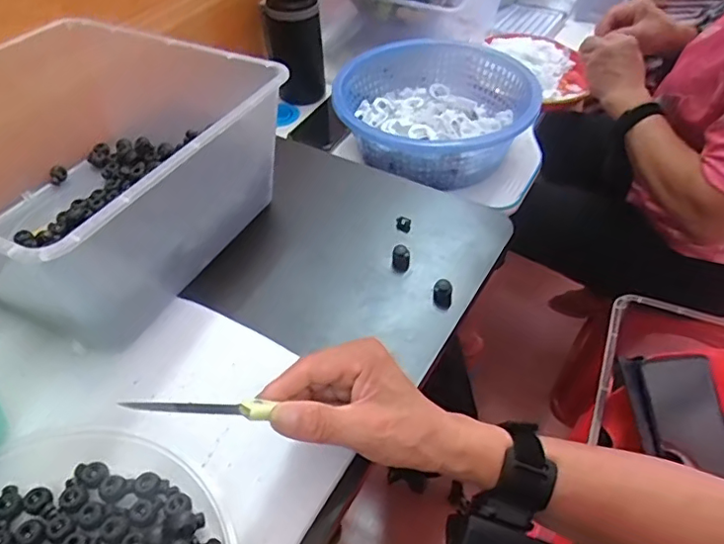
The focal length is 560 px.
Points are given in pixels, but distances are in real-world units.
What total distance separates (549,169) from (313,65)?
43.9 cm

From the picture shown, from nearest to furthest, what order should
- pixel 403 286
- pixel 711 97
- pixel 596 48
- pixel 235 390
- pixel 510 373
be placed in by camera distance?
pixel 235 390 → pixel 403 286 → pixel 711 97 → pixel 596 48 → pixel 510 373

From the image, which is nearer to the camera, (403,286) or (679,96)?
(403,286)

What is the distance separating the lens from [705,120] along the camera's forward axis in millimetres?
728

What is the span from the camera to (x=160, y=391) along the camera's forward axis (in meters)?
0.439

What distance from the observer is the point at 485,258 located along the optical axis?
1.778ft

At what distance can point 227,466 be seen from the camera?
0.395 metres

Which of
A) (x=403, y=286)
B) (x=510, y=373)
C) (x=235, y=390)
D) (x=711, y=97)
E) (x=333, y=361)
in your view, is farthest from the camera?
(x=510, y=373)

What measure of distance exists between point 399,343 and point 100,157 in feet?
1.401

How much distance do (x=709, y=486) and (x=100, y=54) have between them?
68.0 centimetres

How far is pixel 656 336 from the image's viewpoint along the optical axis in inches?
38.10

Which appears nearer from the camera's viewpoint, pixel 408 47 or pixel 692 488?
pixel 692 488

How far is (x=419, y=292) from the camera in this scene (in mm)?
516

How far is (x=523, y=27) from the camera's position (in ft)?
3.416

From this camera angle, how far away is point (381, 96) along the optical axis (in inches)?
33.51

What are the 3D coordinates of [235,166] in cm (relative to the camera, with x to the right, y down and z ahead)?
(-11.7, -9.7, 51.3)

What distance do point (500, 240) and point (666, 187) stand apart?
273 millimetres

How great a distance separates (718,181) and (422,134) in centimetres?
34.4

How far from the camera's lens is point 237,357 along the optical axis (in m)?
0.453

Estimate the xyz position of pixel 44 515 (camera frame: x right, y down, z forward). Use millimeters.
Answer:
(-208, 160, 366)

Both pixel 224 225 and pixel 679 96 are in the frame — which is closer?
pixel 224 225

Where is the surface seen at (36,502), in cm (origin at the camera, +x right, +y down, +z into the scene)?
(-21.8, 15.4, 37.2)

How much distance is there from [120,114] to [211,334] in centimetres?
32.3
